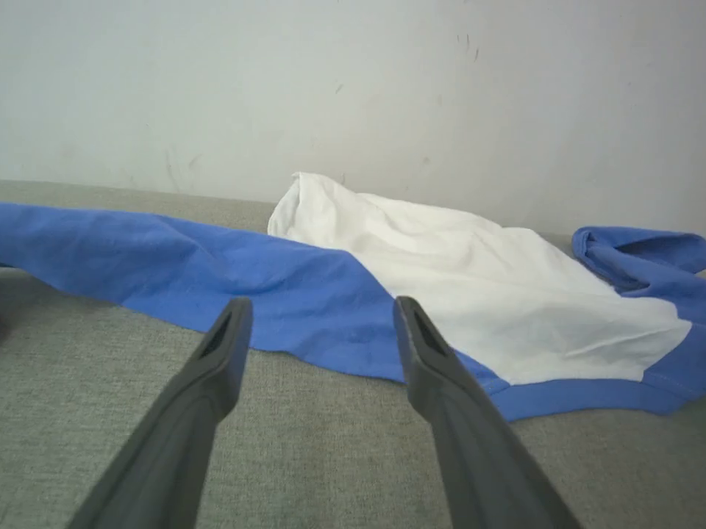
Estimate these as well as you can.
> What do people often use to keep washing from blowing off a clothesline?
Clothes pegs
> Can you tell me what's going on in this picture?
A gripper faces a blue and white garment lying spread out on a grey surface in front of a pale wall.
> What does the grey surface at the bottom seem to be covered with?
Woven fabric
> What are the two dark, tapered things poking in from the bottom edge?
They look like the fingers of the gripper that the camera is mounted on.
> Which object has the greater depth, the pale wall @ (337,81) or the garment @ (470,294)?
The pale wall.
